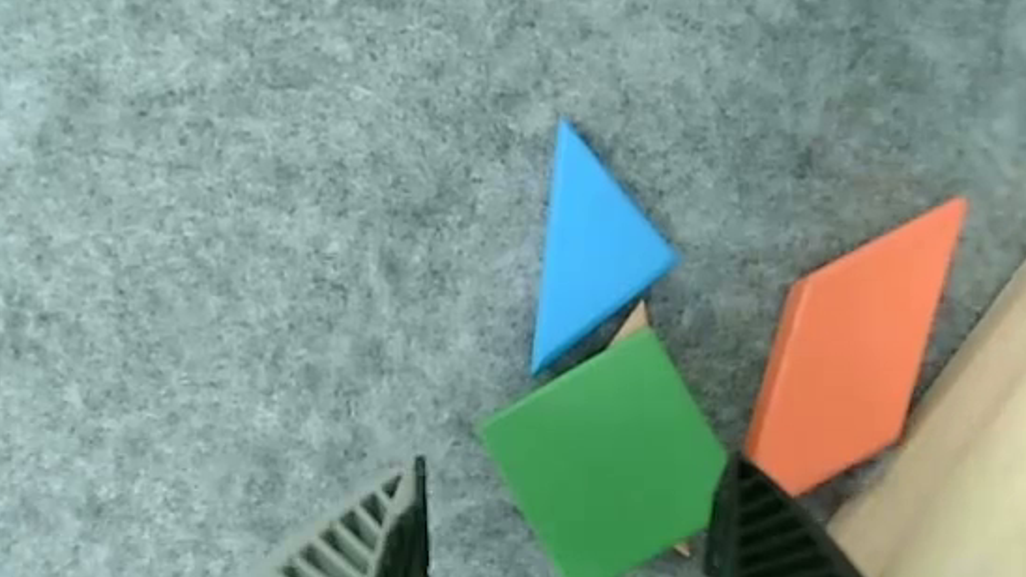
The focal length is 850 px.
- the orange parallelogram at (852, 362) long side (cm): 4.4
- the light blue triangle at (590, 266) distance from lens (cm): 14.0
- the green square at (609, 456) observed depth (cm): 13.4
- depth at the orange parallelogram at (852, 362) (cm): 14.3
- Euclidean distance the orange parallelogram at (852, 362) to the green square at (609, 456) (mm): 45
